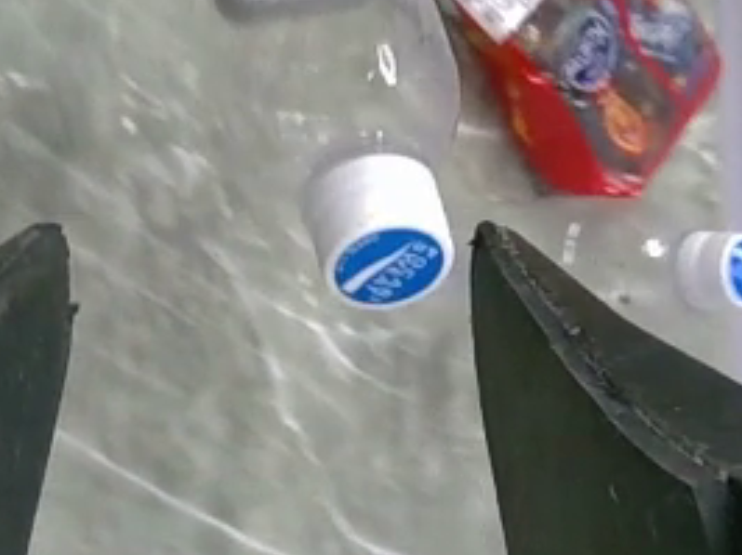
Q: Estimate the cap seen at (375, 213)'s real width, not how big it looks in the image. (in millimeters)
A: It's about 28 mm across.
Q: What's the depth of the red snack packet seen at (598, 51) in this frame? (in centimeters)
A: 63.4 cm from the camera.
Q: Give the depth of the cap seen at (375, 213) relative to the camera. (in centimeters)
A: It's about 22.5 cm away.
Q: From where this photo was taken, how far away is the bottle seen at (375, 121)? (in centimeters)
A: Roughly 24.3 cm.
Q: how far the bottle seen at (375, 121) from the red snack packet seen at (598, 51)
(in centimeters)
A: They're about 42.1 cm apart.
